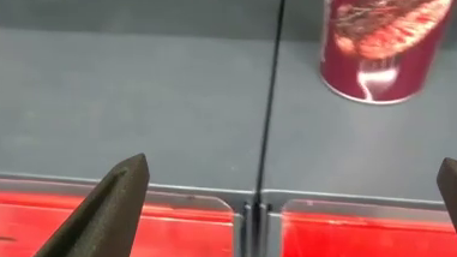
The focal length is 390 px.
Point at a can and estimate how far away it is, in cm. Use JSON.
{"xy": [388, 3], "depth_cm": 18.3}
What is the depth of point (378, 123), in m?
0.218
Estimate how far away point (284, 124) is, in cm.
21.8
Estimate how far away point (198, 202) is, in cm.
19.0
